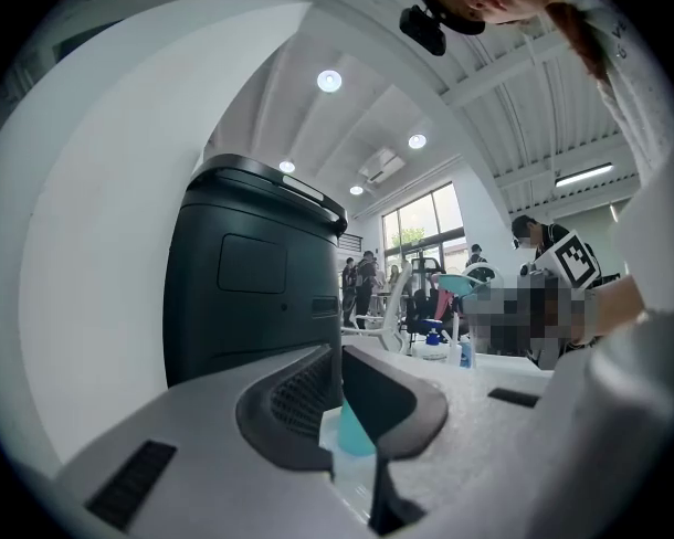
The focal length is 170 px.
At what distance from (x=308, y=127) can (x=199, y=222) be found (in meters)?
4.93

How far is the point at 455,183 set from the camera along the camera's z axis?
365.0 centimetres

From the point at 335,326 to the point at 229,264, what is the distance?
362 millimetres

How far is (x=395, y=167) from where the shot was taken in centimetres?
458.9

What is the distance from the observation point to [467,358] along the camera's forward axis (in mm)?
423

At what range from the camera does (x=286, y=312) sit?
390 mm

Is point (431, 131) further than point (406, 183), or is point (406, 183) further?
point (406, 183)

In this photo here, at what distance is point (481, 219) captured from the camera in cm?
318.8

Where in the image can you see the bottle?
(353, 431)

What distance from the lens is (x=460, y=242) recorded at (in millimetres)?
4045

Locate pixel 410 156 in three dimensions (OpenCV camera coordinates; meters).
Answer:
(2.228, -3.392, 4.203)

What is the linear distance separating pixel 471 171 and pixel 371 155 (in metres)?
2.80

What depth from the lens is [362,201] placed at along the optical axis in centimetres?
631.1

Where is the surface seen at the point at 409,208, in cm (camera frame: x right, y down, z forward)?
(256.1, -215.6, 542.7)

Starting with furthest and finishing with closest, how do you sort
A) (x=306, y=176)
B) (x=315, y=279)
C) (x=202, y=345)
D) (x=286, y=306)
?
(x=306, y=176) > (x=315, y=279) > (x=286, y=306) > (x=202, y=345)

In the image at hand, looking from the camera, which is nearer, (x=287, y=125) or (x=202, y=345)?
(x=202, y=345)

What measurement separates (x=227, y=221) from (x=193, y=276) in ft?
0.45

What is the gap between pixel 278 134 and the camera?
3.72m
